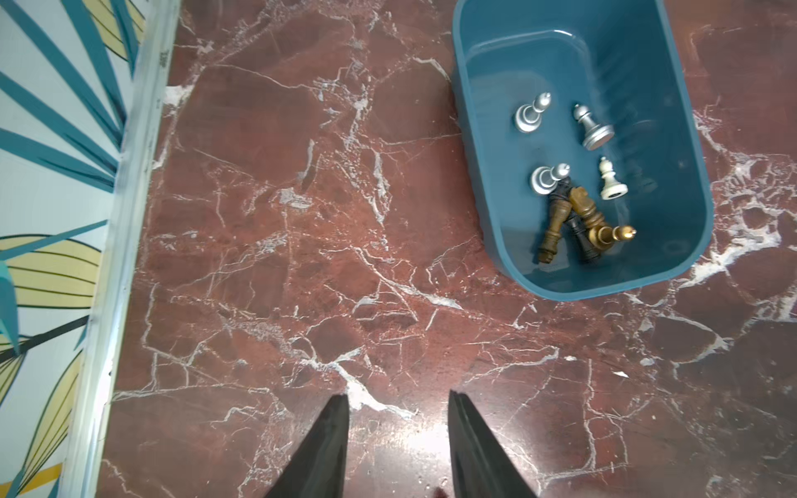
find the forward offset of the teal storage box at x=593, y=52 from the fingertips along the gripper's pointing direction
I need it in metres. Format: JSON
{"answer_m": 0.26}

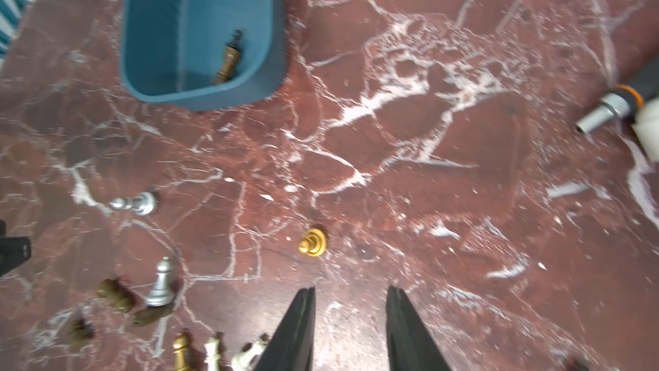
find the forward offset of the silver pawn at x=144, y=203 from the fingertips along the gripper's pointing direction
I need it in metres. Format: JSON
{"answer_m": 0.18}

